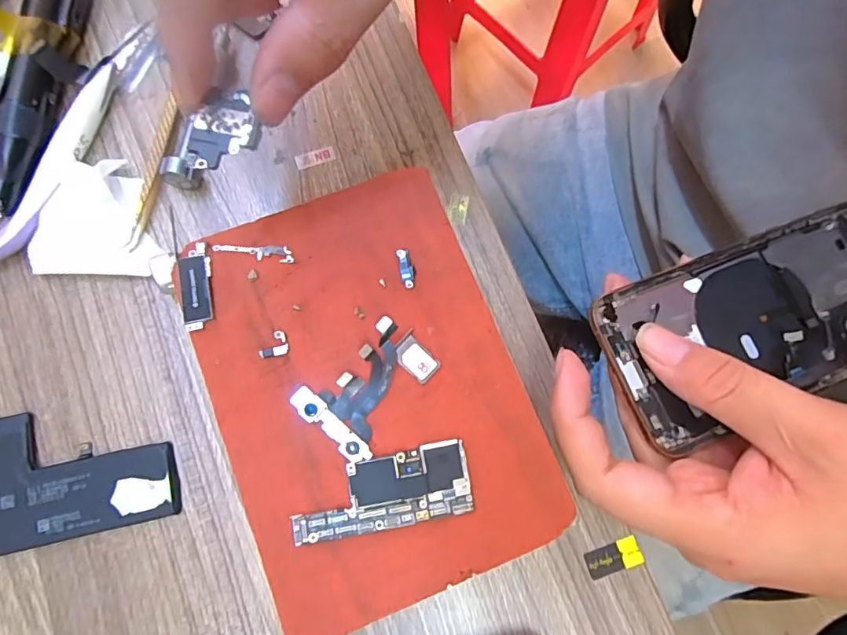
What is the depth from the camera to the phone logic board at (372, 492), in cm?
19.5
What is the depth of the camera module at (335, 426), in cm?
19.9
